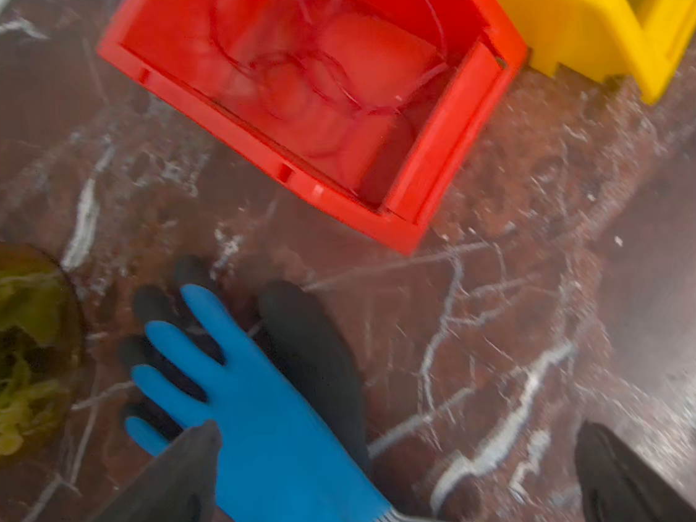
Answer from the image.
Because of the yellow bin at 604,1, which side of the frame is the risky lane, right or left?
right

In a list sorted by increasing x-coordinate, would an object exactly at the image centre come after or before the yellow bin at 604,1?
before

